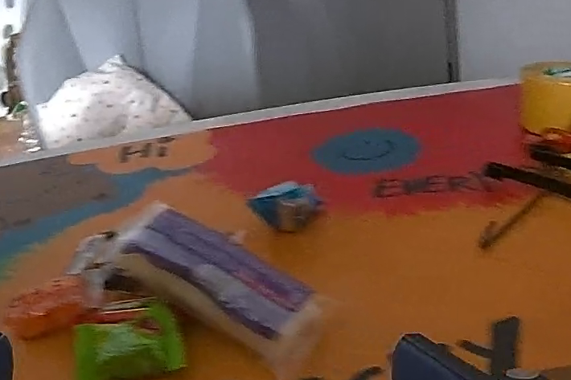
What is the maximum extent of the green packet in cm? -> 6.1cm.
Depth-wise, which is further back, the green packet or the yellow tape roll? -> The yellow tape roll.
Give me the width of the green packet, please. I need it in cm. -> 3.3cm.
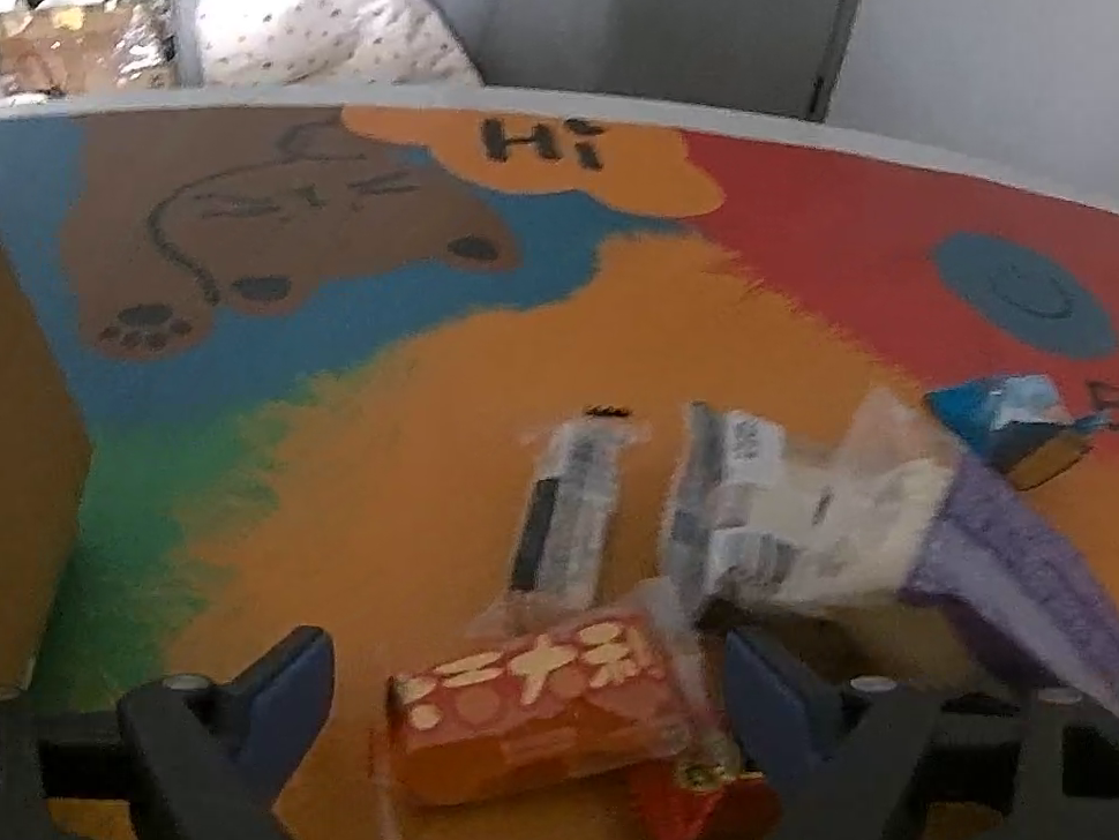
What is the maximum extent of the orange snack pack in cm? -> 5.4cm.
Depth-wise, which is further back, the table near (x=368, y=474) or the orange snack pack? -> The table.
